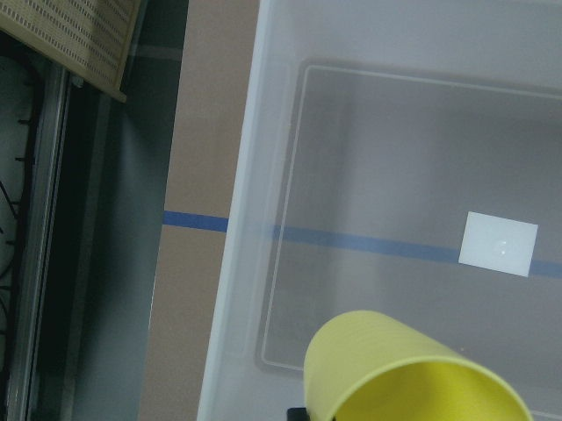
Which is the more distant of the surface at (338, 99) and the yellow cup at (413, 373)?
surface at (338, 99)
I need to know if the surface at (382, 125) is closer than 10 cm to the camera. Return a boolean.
False
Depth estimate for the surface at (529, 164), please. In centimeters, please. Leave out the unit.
27.0
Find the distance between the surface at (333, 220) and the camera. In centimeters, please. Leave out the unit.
28.1
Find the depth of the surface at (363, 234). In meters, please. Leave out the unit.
0.279
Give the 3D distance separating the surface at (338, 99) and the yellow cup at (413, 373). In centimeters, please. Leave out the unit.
17.9
